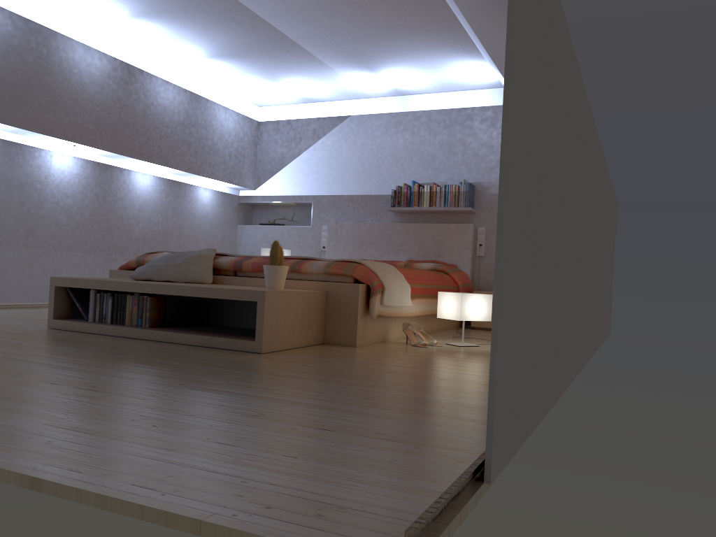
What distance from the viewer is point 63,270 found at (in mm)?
5303

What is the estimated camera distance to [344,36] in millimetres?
5124

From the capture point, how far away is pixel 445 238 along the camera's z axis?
634 centimetres

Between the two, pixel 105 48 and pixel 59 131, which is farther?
pixel 105 48

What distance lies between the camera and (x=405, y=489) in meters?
1.17

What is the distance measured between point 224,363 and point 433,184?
4146 mm

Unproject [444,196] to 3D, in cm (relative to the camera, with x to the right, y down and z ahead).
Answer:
(87, -73, 627)

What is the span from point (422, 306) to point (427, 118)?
293 cm

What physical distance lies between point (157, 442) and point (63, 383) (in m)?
0.81

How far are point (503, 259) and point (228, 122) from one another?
20.2 feet

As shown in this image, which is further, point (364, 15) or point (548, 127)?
point (364, 15)

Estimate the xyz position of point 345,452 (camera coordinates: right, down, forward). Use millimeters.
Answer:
(-27, 414, 1394)

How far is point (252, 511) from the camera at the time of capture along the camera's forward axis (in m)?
1.02

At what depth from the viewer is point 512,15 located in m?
1.24

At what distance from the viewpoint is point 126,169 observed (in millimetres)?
5904

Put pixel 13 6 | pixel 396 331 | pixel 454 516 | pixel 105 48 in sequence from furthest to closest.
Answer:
1. pixel 105 48
2. pixel 13 6
3. pixel 396 331
4. pixel 454 516

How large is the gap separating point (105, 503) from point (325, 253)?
19.7ft

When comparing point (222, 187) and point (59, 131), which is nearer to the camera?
point (59, 131)

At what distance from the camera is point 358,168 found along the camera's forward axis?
6.90 m

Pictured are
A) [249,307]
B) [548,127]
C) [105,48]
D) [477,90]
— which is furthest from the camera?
[477,90]

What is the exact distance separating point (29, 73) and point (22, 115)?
12.8 inches

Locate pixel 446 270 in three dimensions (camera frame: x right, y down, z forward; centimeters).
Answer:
(75, 1, 529)

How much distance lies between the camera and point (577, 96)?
234 centimetres
